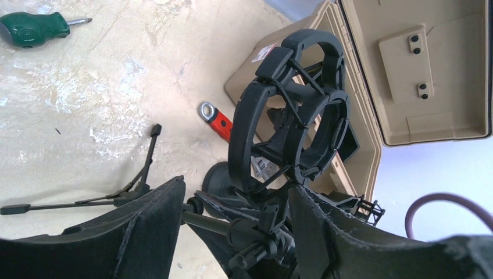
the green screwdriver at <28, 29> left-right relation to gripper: left
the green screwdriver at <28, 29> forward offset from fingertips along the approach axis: 18 centimeters
